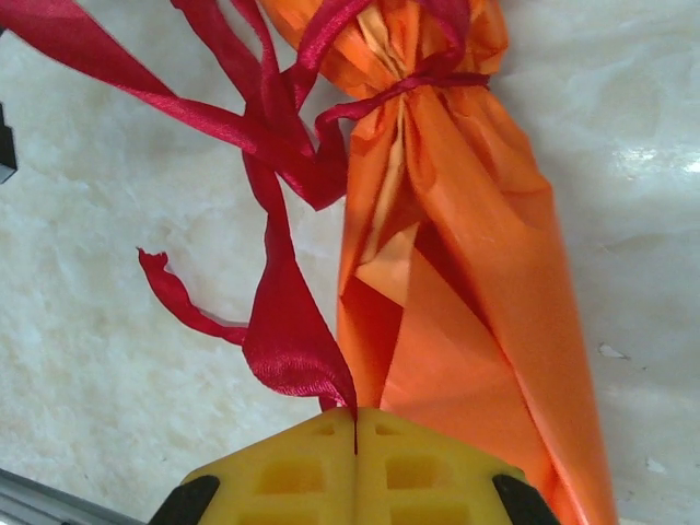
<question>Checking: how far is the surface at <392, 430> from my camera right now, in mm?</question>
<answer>79 millimetres</answer>
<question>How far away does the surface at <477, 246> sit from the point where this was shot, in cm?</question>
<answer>13.2 centimetres</answer>
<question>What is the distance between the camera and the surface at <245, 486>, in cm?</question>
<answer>6.2 centimetres</answer>
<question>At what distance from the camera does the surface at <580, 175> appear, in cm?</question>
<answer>16.8 centimetres</answer>
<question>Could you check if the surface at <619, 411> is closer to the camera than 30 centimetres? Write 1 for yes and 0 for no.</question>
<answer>1</answer>
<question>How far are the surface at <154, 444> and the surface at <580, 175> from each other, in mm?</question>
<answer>354 millimetres</answer>
